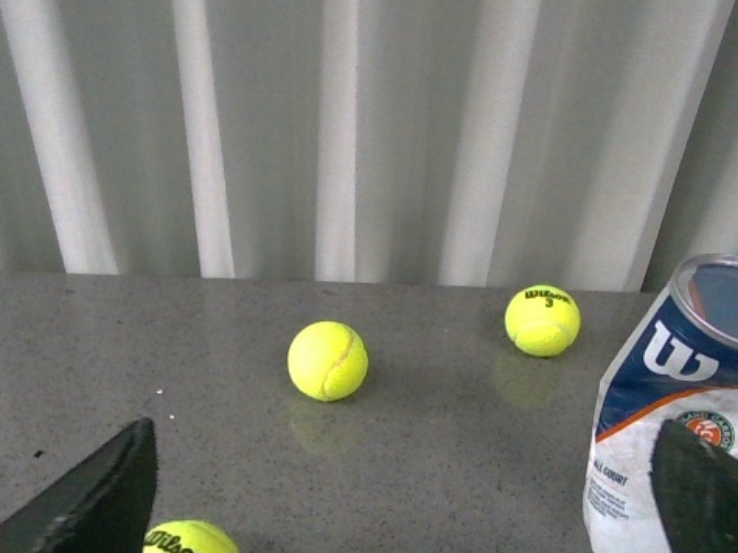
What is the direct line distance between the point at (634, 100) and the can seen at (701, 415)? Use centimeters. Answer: 40.8 cm
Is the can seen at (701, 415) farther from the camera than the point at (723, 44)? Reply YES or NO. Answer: NO
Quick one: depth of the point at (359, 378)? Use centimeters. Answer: 50.9 cm
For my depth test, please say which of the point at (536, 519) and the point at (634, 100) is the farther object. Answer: the point at (634, 100)
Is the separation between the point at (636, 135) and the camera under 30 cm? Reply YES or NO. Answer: NO
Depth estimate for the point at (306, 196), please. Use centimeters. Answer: 68.0 cm
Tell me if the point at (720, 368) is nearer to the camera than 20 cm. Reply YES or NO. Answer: NO
